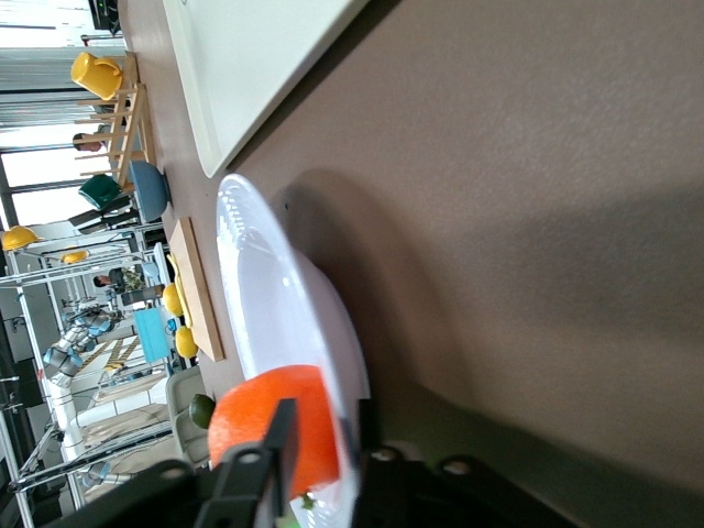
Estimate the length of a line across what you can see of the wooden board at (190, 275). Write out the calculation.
Actual span ≈ 23.8 cm
Endpoints: (177, 223), (211, 359)
Span in the image = √((211 − 177)² + (359 − 223)²) = 140 px
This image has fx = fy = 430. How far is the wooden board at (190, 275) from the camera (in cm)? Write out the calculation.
Distance = focal length × actual span / span in the image = 430 × 23.8 / 140 = 73.1 cm
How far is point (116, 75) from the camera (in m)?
0.882
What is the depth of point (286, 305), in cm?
28.2
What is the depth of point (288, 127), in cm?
23.5
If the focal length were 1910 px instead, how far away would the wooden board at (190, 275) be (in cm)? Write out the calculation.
Distance = focal length × actual span / span in the image = 1910 × 23.8 / 140 = 324.7 cm
